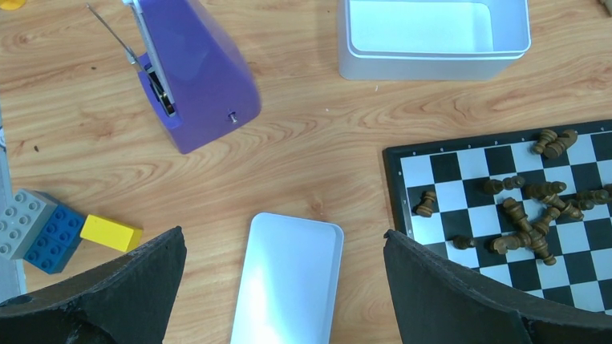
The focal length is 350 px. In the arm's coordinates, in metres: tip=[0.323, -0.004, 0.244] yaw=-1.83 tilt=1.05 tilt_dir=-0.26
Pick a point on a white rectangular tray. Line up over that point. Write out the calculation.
White rectangular tray: pixel (294, 248)
Going straight down, the gripper lands at: (283, 245)
Error right in the image ≈ 0.011 m
Error up in the image ≈ -0.004 m
Image right, in the arm's axes = (cos(yaw), sin(yaw)) = (cos(-1.83), sin(-1.83)) = (-0.256, -0.967)
Image up, in the arm's axes = (-sin(yaw), cos(yaw)) = (0.967, -0.256)
Move = error right · image right + error up · image up = 0.011 · (-0.256, -0.967) + (-0.004) · (0.967, -0.256) = (-0.007, -0.010) m
Goal = tip + move = (0.323, -0.004) + (-0.007, -0.010) = (0.316, -0.014) m
Distance to move = √((-0.007)² + (-0.010)²) = 0.012 m
Lined up already (within 0.02 m)? 0.012 < 0.02, so yes
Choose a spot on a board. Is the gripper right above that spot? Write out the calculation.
Board: pixel (447, 167)
Going straight down, the gripper lands at: (283, 245)
Error right in the image ≈ 0.179 m
Error up in the image ≈ 0.085 m
Image right, in the arm's axes = (cos(yaw), sin(yaw)) = (cos(-1.83), sin(-1.83)) = (-0.256, -0.967)
Image up, in the arm's axes = (-sin(yaw), cos(yaw)) = (0.967, -0.256)
Move = error right · image right + error up · image up = 0.179 · (-0.256, -0.967) + 0.085 · (0.967, -0.256) = (0.036, -0.195) m
Goal = tip + move = (0.323, -0.004) + (0.036, -0.195) = (0.359, -0.199) m
Distance to move = √(0.036² + (-0.195)²) = 0.198 m
Lined up (within 0.02 m)? 0.198 ≥ 0.02, so no
